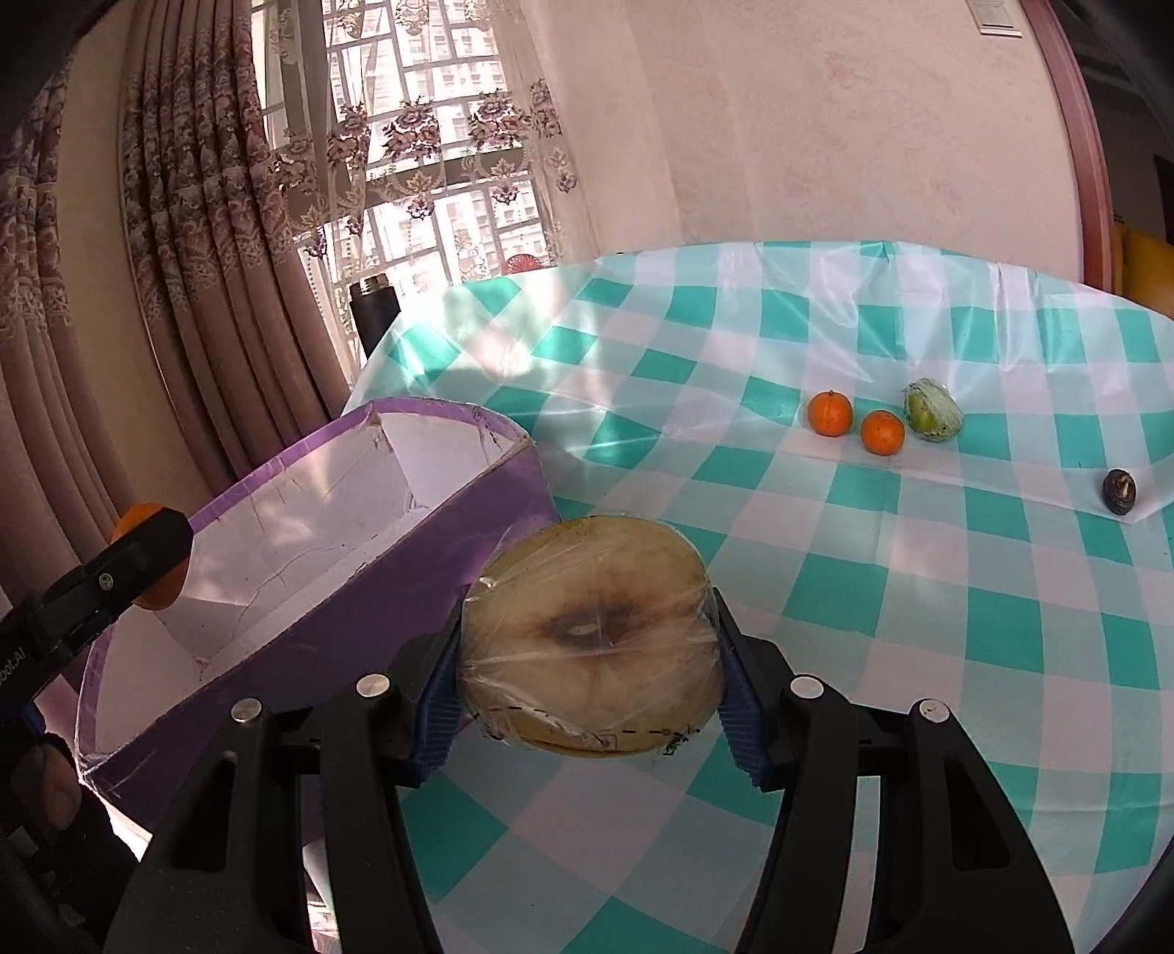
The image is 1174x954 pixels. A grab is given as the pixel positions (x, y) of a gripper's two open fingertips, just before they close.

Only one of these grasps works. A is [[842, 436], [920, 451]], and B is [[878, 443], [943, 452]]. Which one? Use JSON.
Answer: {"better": "A", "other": "finger_hits_object"}

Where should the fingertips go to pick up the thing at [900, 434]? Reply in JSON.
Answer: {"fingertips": [[848, 438], [914, 448]]}

